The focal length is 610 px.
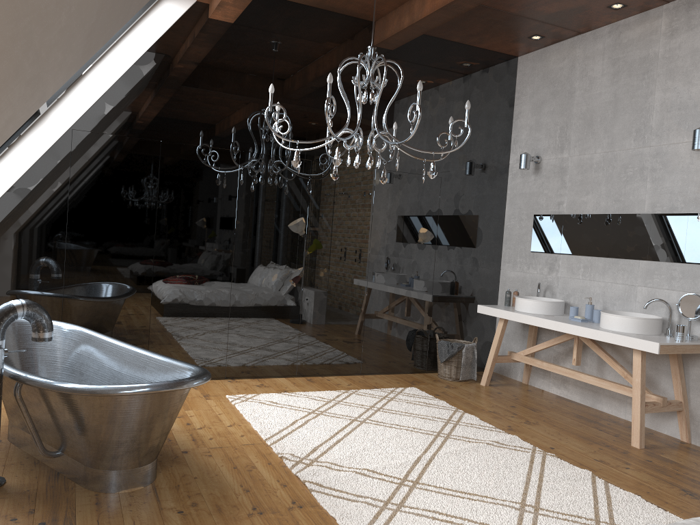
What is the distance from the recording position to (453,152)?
6160 mm

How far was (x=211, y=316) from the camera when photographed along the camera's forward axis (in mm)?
5236

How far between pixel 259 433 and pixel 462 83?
159 inches

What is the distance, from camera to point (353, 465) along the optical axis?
3.49 meters

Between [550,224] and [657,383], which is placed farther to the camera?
[550,224]

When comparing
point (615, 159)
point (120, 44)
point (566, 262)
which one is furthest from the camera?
point (566, 262)

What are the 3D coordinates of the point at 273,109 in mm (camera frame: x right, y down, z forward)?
(-678, -1346, 5342)

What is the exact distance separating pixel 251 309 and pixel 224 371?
591 millimetres

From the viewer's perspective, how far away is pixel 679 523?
7.20ft

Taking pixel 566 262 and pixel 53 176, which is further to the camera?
pixel 566 262

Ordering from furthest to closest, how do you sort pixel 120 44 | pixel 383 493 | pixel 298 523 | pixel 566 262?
1. pixel 566 262
2. pixel 120 44
3. pixel 383 493
4. pixel 298 523

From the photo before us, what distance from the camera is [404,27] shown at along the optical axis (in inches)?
204

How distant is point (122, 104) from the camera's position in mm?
4825

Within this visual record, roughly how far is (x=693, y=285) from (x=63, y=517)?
4.33m

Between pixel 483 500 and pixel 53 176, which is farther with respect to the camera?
pixel 53 176

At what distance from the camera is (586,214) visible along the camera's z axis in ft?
17.9

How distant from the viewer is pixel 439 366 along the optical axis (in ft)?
19.7

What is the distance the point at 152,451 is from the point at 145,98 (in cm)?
302

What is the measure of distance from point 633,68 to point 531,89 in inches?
49.1

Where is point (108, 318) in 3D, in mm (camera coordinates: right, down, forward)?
(-1948, 449, 4888)

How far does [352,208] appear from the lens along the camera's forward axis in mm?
5728

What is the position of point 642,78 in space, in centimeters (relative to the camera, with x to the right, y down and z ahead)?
(241, -151, 499)

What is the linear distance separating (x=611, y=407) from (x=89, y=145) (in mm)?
4759
